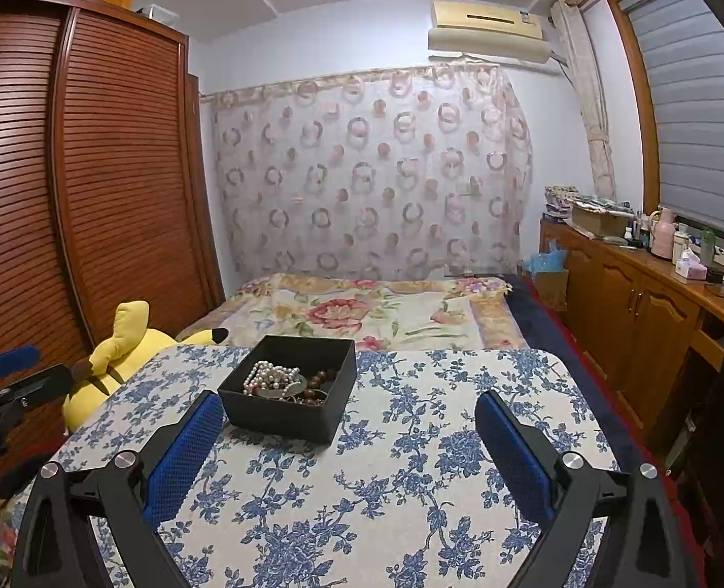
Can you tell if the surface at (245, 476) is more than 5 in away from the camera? yes
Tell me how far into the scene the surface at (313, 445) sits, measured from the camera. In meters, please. about 0.300 m
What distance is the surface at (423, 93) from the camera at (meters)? about 1.804 m
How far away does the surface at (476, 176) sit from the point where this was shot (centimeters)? about 195.4 cm
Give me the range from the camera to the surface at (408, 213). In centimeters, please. about 212.2 cm
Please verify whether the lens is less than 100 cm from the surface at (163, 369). yes
